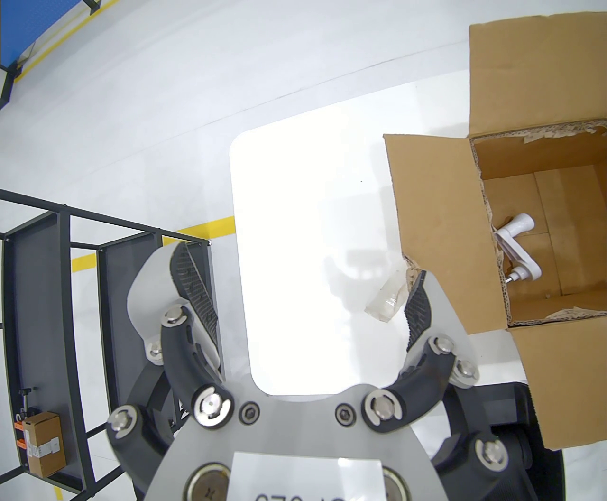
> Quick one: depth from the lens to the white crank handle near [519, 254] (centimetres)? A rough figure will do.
34
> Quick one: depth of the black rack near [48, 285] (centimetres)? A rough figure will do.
61
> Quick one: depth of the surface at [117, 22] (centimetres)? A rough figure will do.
172
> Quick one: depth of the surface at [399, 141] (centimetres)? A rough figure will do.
25
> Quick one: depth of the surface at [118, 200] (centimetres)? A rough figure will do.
146
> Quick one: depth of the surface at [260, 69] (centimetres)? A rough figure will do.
130
